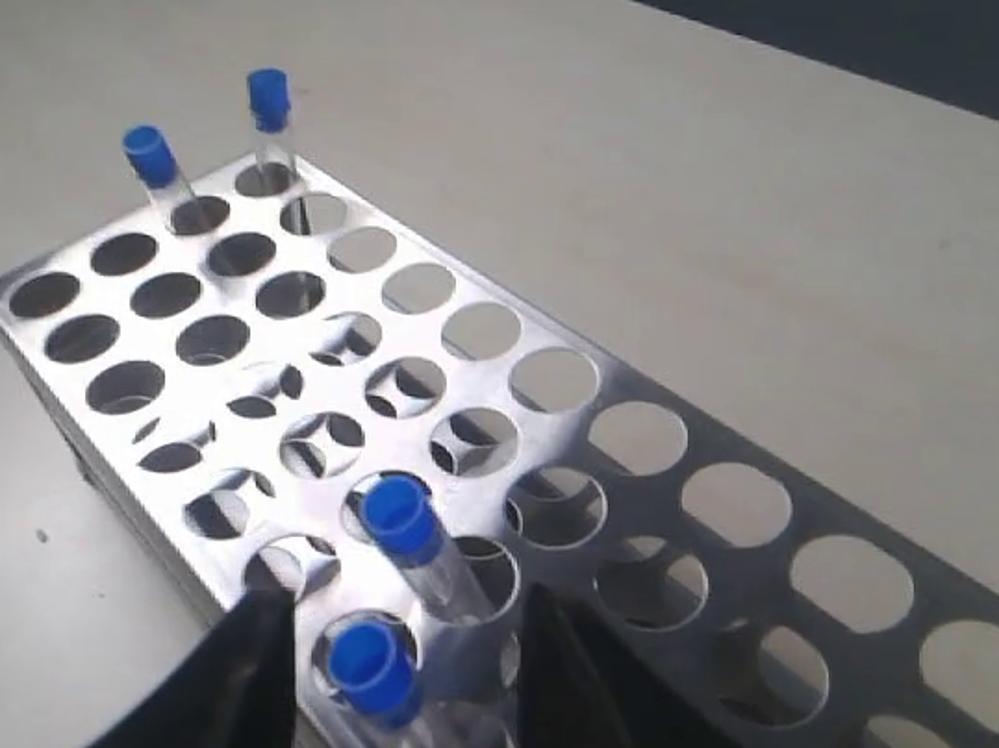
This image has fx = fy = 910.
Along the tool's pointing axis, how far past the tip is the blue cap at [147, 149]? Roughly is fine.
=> 16 centimetres more.
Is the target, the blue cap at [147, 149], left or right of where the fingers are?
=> Left, no doubt.
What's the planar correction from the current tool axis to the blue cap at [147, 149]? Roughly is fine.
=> You'd move 7 centimetres left and 5 centimetres up.
